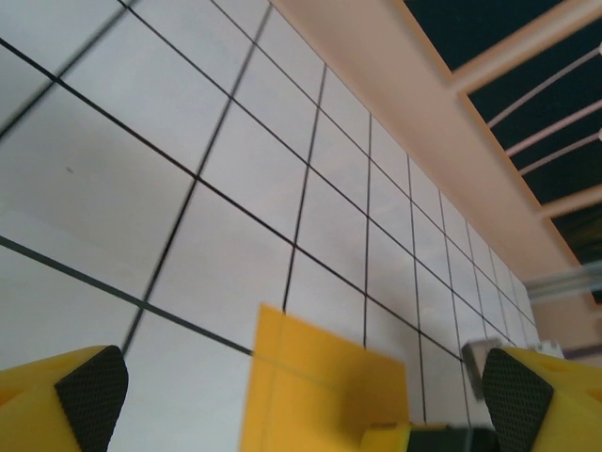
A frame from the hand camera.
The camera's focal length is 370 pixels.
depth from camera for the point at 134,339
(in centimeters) 19.5 centimetres
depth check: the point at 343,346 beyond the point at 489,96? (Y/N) N
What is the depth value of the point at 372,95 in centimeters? 54.6 centimetres
